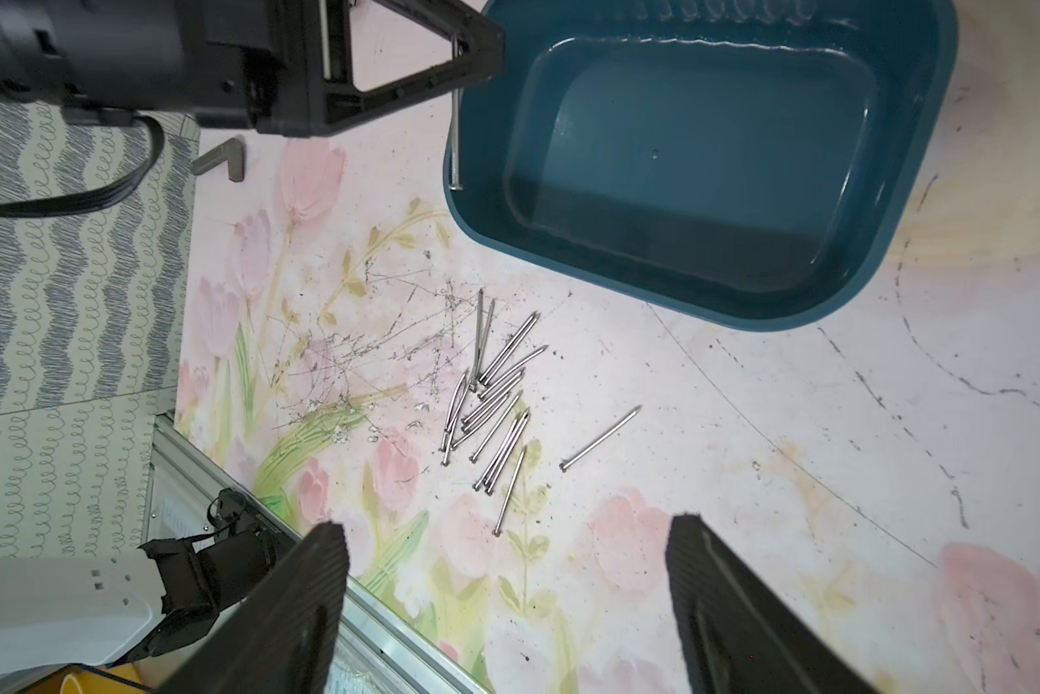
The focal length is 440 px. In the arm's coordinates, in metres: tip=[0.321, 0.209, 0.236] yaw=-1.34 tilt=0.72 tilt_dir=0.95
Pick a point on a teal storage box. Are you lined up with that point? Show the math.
Teal storage box: pixel (683, 132)
Spot straight below the gripper: (675, 394)
Error right in the image ≈ 0.008 m
Error up in the image ≈ 0.157 m
Image right, in the arm's axes = (cos(yaw), sin(yaw)) = (cos(-1.34), sin(-1.34)) = (0.229, -0.973)
Image up, in the arm's axes = (-sin(yaw), cos(yaw)) = (0.973, 0.229)
Move = error right × image right + error up × image up = 0.008 × (0.229, -0.973) + 0.157 × (0.973, 0.229) = (0.155, 0.028) m
New position = tip + move = (0.321, 0.209) + (0.155, 0.028) = (0.476, 0.237) m
Length of the move = √(0.155² + 0.028²) = 0.158 m
Lined up (within 0.02 m)? 0.158 ≥ 0.02, so no
